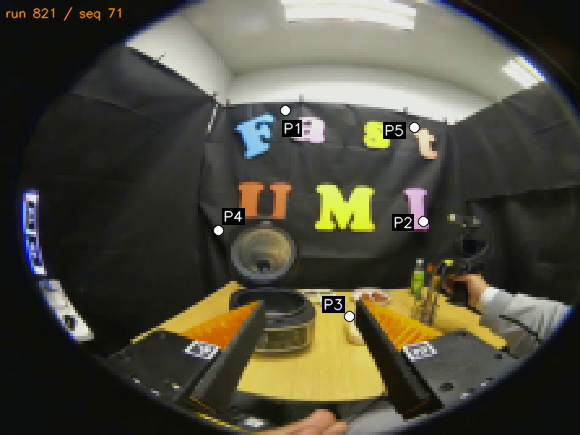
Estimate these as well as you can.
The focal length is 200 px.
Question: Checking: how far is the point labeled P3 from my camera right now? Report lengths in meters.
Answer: 0.615

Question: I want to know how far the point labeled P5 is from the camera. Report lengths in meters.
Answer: 0.963

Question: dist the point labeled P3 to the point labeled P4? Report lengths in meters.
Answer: 0.867

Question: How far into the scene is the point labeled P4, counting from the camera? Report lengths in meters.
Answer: 1.092

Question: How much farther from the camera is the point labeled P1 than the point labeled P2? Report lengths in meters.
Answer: 0.214

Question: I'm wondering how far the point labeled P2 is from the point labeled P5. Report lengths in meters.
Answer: 0.735

